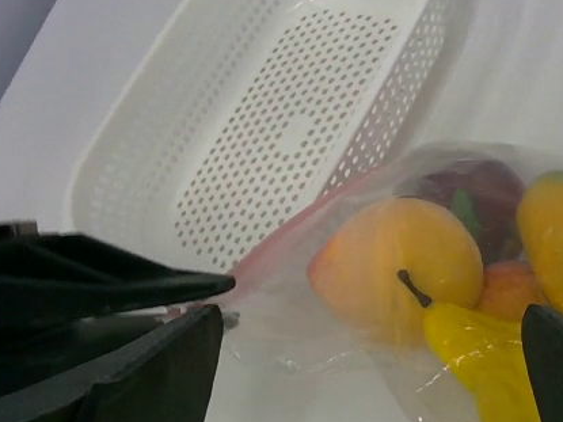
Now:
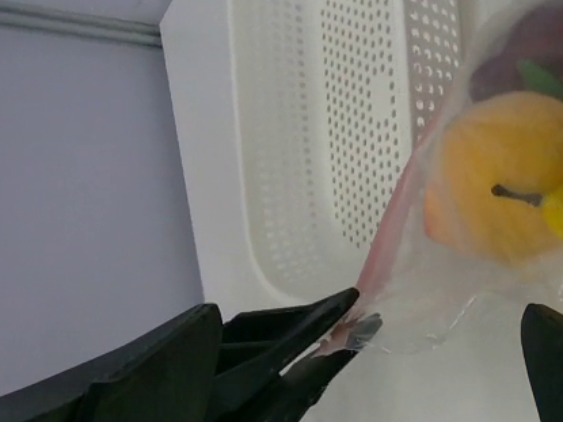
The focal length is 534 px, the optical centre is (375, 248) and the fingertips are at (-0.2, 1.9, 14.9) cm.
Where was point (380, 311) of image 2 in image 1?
[241, 313]
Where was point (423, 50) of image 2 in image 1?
[369, 127]
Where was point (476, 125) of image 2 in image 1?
[421, 214]
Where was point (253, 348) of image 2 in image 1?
[86, 273]
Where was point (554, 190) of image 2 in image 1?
[444, 302]
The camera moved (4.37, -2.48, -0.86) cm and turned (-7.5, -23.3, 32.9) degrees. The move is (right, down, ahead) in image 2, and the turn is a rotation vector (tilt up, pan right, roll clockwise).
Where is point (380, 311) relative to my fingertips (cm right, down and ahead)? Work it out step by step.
In image 1: (241, 313)
Lens distortion: small
Corrected for the turn = (241, 313) rotated by (7.5, 23.3, -32.9) degrees = (487, 246)
Shift in x = 487 - 380 = 107 px
Pixels from centre = 487 - 375 = 112 px
Depth = (focal length · move right - pixels from centre · move ahead) / shift = (534 · 4.37 - 112 · (-0.86)) / 107 = (2333.58 - (-96.32)) / 107 = 2429.9 / 107 = 22.7 cm
Right of the camera = (x - centre x) · depth / focal length = (380 - 375) · 22.7 / 534 = 0.2 cm
Down from the camera = (y - centre y) · depth / focal length = (311 - 248) · 22.7 / 534 = 2.7 cm
Offset = (right, down, depth) - fingertips = (0.2, 2.7, 22.7) - (-0.2, 1.9, 14.9) = (0.4, 0.8, 7.8) cm
Between the fingers? no
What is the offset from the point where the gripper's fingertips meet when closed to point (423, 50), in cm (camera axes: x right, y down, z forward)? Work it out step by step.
In image 1: (369, 127)
Lens distortion: small
Corrected for the turn = (369, 127) rotated by (7.5, 23.3, -32.9) degrees = (494, 6)
Shift in x = 494 - 423 = 71 px
Pixels from centre = 494 - 375 = 119 px
Depth = (focal length · move right - pixels from centre · move ahead) / shift = (534 · 4.37 - 119 · (-0.86)) / 71 = (2333.58 - (-102.34)) / 71 = 2435.92 / 71 = 34.3 cm
Right of the camera = (x - centre x) · depth / focal length = (423 - 375) · 34.3 / 534 = 3.1 cm
Down from the camera = (y - centre y) · depth / focal length = (50 - 248) · 34.3 / 534 = -12.7 cm
Offset = (right, down, depth) - fingertips = (3.1, -12.7, 34.3) - (-0.2, 1.9, 14.9) = (3.3, -14.6, 19.4) cm
Between the fingers? no
